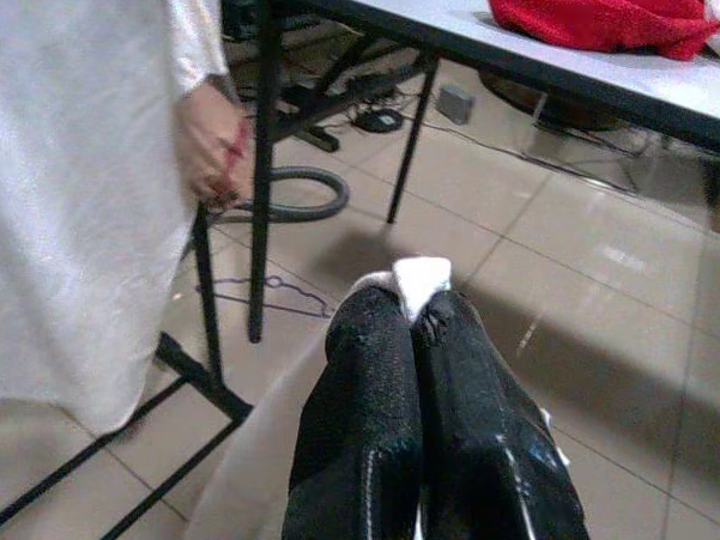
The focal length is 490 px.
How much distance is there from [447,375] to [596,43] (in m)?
0.518

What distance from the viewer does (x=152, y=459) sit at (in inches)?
31.21

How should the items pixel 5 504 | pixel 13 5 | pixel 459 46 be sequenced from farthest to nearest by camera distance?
pixel 5 504
pixel 459 46
pixel 13 5

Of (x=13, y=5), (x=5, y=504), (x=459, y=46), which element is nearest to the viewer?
(x=13, y=5)

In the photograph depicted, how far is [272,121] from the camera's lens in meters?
0.740

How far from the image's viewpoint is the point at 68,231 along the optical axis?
0.439m

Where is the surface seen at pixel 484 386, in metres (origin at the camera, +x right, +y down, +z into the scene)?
(0.016, 0.015, 0.064)

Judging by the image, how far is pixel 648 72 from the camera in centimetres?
45.3

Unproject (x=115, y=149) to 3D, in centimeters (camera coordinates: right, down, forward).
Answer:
(-20.5, -10.1, 41.0)

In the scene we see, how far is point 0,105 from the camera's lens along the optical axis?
0.365m

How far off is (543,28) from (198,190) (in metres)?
0.369

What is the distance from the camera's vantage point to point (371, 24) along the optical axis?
19.99 inches

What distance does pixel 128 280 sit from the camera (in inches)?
19.50

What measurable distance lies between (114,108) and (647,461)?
3.493 feet

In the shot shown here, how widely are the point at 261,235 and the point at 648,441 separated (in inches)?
34.43

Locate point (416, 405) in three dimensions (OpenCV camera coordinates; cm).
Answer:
(0.7, 1.8, 6.4)

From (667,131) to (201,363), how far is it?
84.2 centimetres

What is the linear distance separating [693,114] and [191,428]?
2.689 ft

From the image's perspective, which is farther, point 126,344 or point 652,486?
point 652,486

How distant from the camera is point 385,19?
1.622ft

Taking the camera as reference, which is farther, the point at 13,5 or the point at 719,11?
the point at 719,11

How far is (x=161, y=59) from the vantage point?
0.376 meters

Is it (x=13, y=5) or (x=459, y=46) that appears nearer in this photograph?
(x=13, y=5)
